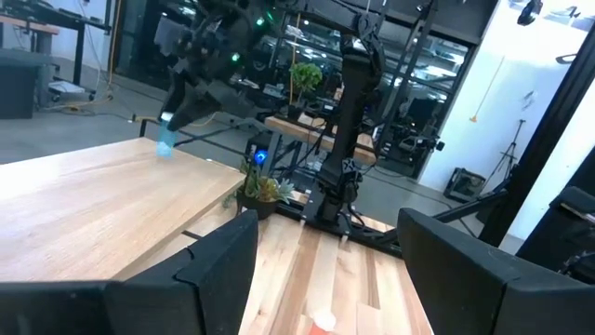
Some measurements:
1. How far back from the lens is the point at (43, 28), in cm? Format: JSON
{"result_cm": 291.8}
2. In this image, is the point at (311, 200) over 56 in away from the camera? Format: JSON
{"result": false}
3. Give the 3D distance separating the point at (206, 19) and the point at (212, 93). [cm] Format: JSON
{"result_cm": 9.4}
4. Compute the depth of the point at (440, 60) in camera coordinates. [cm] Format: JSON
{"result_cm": 413.4}
